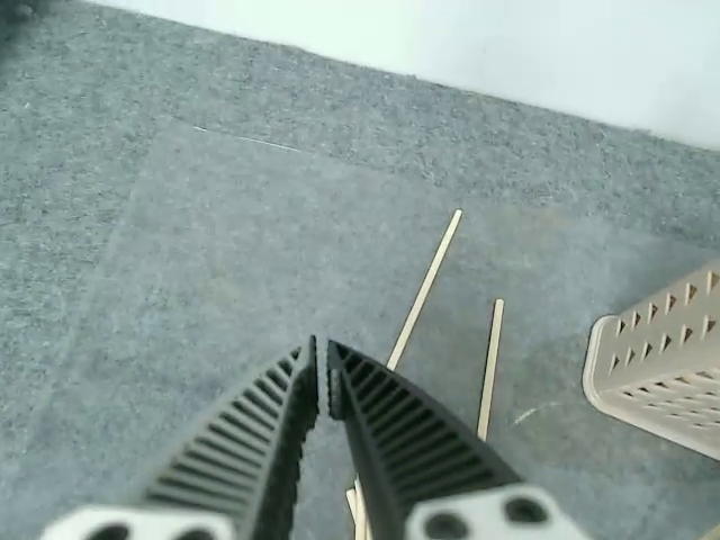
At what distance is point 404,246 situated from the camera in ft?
1.23

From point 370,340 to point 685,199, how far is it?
0.30 meters

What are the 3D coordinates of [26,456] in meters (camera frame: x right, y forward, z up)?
(-0.188, 0.287, -0.105)

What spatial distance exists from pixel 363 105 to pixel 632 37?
0.683 feet

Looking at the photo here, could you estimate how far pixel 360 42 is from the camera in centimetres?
42.0

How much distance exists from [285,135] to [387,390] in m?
0.32

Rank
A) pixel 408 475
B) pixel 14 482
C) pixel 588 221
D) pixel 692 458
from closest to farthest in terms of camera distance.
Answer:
pixel 408 475 < pixel 14 482 < pixel 692 458 < pixel 588 221

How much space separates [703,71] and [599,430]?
0.948ft

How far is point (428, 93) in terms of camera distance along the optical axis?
0.43 meters

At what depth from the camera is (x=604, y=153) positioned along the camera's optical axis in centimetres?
43.6

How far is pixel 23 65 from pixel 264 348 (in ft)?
0.96

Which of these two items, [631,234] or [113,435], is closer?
[113,435]

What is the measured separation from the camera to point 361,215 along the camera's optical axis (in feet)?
1.24

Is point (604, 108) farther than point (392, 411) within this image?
Yes

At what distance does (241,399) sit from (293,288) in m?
0.25

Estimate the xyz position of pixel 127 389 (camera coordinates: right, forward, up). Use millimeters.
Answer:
(-140, 309, -72)

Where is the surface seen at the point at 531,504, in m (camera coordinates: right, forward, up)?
(0.025, 0.075, -0.034)

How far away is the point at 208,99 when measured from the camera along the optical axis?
40.0cm

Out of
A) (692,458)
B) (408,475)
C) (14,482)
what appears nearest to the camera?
(408,475)

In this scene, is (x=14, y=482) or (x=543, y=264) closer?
(x=14, y=482)

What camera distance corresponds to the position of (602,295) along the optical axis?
381 millimetres

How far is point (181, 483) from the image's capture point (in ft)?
0.27

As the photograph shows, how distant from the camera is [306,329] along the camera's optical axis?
339mm
